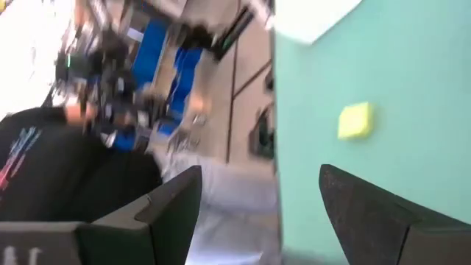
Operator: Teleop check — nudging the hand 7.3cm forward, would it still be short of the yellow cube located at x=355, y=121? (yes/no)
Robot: yes
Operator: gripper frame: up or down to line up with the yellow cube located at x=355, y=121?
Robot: It's down in the gripper's frame.
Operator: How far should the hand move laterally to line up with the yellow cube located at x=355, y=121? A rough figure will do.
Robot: It comes to 5in to the right.
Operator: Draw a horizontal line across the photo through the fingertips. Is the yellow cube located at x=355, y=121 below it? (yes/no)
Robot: No.
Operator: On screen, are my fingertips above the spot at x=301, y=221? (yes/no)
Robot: Yes.
